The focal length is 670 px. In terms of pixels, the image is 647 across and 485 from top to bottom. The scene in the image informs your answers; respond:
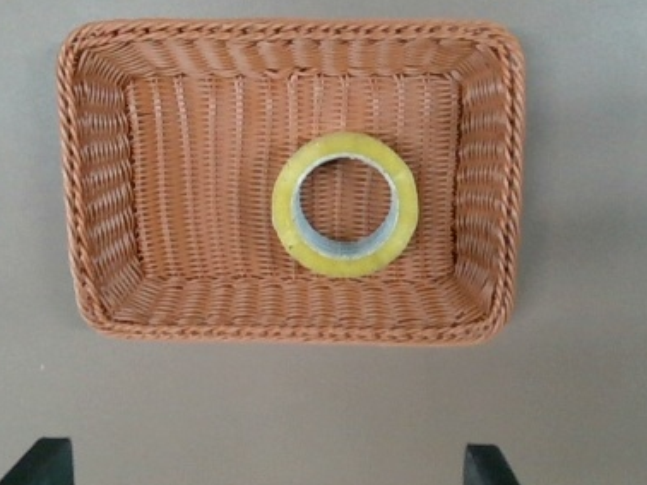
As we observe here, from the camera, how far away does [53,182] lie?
0.559 m

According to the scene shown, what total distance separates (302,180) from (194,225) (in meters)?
0.100

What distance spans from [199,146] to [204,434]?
26.2cm

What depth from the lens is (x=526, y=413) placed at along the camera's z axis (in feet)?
1.970

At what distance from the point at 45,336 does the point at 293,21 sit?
1.156ft

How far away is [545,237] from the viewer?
1.862ft

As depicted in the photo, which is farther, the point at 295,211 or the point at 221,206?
the point at 221,206

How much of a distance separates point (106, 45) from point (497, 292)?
346 millimetres

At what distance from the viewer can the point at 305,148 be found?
0.511 meters

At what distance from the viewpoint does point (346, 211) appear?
559 mm

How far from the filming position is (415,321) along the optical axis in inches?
21.00

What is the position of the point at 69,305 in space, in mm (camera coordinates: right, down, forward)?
(-225, 56, 584)

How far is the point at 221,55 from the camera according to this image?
50.6 centimetres

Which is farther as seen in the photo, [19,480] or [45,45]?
[45,45]

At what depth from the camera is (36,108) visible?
1.792 feet

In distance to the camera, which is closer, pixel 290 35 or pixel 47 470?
pixel 47 470

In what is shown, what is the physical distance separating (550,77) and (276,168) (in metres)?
0.236

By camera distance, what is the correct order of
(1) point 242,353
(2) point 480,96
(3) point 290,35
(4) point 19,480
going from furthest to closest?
1. (1) point 242,353
2. (2) point 480,96
3. (3) point 290,35
4. (4) point 19,480

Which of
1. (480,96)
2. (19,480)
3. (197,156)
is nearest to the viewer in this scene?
(19,480)

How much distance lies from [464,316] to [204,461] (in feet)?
0.912

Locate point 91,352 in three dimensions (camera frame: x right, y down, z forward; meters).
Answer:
(-0.208, 0.098, 0.592)

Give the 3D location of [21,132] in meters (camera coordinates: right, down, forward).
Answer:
(-0.255, -0.092, 0.551)

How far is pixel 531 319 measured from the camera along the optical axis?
583 mm
